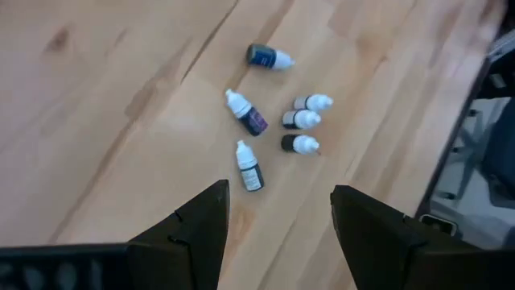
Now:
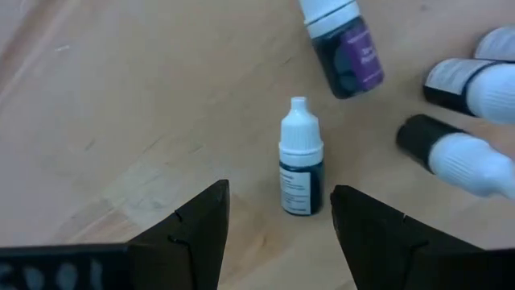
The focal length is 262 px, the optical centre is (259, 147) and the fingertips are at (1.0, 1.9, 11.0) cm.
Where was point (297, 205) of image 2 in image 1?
[254, 185]
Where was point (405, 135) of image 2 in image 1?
[283, 143]
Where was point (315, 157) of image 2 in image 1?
[255, 161]
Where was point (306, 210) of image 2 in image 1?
[258, 186]
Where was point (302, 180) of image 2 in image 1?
[253, 172]
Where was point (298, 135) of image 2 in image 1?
[245, 155]
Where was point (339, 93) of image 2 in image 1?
[254, 134]
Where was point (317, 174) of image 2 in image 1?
[257, 168]
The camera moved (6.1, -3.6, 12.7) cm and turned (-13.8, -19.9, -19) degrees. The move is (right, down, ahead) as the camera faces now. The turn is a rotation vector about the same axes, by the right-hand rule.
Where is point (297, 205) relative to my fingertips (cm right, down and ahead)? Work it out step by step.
Match in image 1: (254, 185)
Lens distortion: small
Without the rotation = (254, 185) rotated by (13.8, 19.9, 19) degrees = (344, 134)
Parallax in y = 134 - 205 = -71 px
Pixels from centre = 134 - 147 = -13 px
Depth = (focal length * move down - pixels from centre * move ahead) / parallax = (262 * (-3.6) - (-13) * 12.7) / (-71) = (-943.2 - (-165.1)) / (-71) = -778.1 / (-71) = 11.0 cm
Right of the camera = (x - centre x) * depth / focal length = (297 - 259) * 11.0 / 262 = 1.6 cm
Down from the camera = (y - centre y) * depth / focal length = (205 - 147) * 11.0 / 262 = 2.4 cm
Offset = (right, down, depth) - fingertips = (1.6, 2.4, 11.0) - (1.0, 1.9, 11.0) = (0.6, 0.5, 0.0) cm
Between the fingers? yes
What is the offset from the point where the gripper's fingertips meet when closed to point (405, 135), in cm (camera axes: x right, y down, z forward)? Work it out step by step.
Match in image 1: (283, 143)
Lens distortion: small, but there's too little parallax to triangulate reliably
Estimated depth ~ 10.9 cm
Right of the camera = (x - centre x) * depth / focal length = (405 - 259) * 10.9 / 262 = 6.1 cm
Down from the camera = (y - centre y) * depth / focal length = (135 - 147) * 10.9 / 262 = -0.5 cm
Offset = (right, down, depth) - fingertips = (6.1, -0.5, 10.9) - (1.0, 1.9, 11.0) = (5.1, -2.4, -0.1) cm
Between the fingers? no
